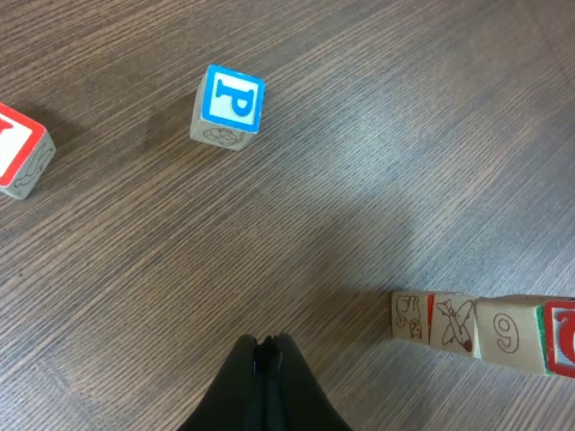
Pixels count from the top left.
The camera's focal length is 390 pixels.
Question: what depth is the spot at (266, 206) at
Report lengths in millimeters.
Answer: 222 mm.

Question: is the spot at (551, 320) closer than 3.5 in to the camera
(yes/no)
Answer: No.

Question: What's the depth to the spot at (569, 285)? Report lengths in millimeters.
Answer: 322 mm.

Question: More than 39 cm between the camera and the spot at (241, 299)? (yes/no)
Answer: No.

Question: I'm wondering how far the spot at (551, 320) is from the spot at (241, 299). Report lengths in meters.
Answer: 0.142 m.

